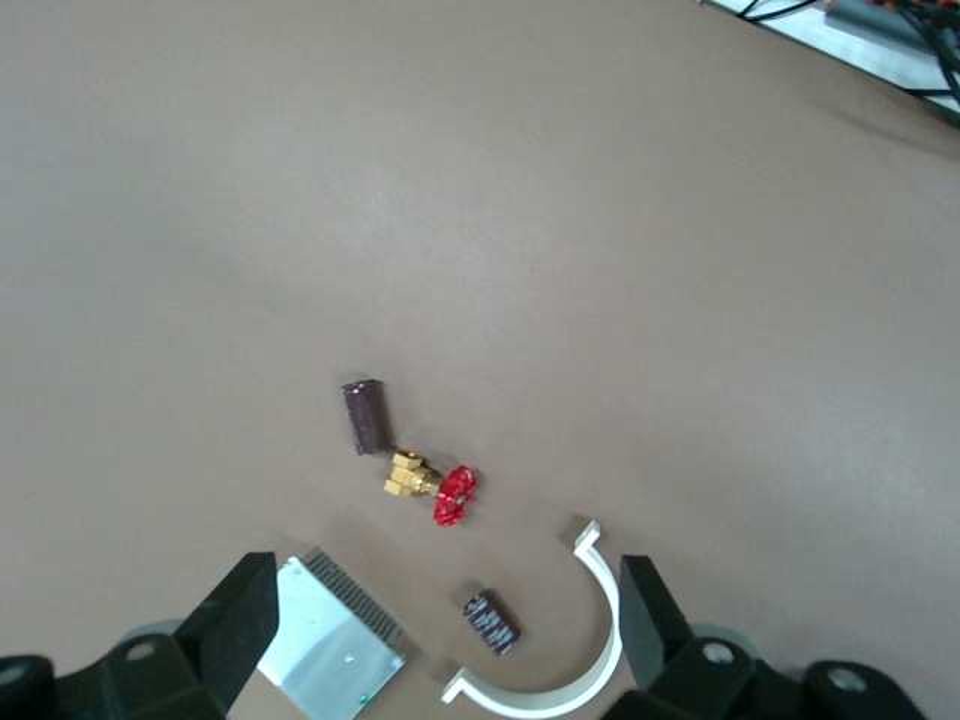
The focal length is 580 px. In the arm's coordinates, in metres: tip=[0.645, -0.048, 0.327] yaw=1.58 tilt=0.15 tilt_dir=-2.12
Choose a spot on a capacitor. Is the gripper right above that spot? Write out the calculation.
Capacitor: at (365, 416)
Spot straight below the gripper: (525, 435)
Error right in the image ≈ -0.132 m
Error up in the image ≈ 0.020 m
Image right, in the arm's axes = (cos(yaw), sin(yaw)) = (cos(1.58), sin(1.58)) = (-0.009, 1.000)
Image up, in the arm's axes = (-sin(yaw), cos(yaw)) = (-1.000, -0.009)
Move = error right * image right + error up * image up = -0.132 * (-0.009, 1.000) + 0.020 * (-1.000, -0.009) = (-0.019, -0.132) m
Target = tip + move = (0.645, -0.048) + (-0.019, -0.132) = (0.626, -0.180) m
Length of the move = sqrt((-0.019)^2 + (-0.132)^2) = 0.133 m
Lined up (within 0.02 m)? 0.133 >= 0.02, so no
